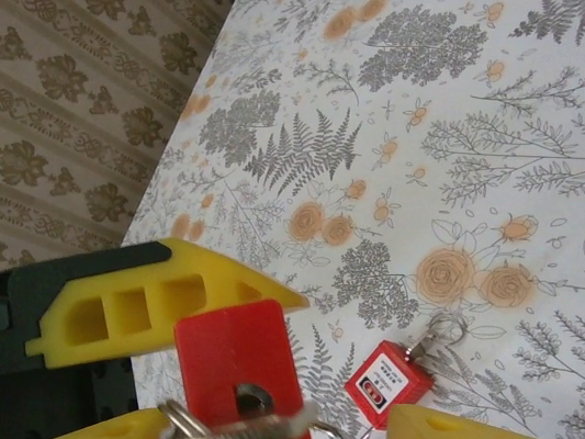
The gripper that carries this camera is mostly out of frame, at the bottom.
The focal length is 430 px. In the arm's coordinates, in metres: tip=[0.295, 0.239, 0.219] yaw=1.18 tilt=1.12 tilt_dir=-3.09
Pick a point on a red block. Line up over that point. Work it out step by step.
Red block: pixel (233, 346)
Where the gripper would land: (279, 426)
Error right in the image: about 0.011 m (as if seen from straight overhead; perspective puts the point's pixel left of the landing spot)
Error up in the image: about 0.010 m
Image right, in the arm's axes = (cos(yaw), sin(yaw)) = (cos(1.18), sin(1.18)) = (0.381, 0.925)
Image up, in the arm's axes = (-sin(yaw), cos(yaw)) = (-0.925, 0.381)
Move = error right * image right + error up * image up = 0.011 * (0.381, 0.925) + 0.010 * (-0.925, 0.381) = (-0.005, 0.014) m
New position = tip + move = (0.295, 0.239) + (-0.005, 0.014) = (0.290, 0.253) m
Distance to move = sqrt((-0.005)^2 + 0.014^2) = 0.015 m
Lined up to begin with (within 0.02 m)? 0.015 < 0.02, so yes
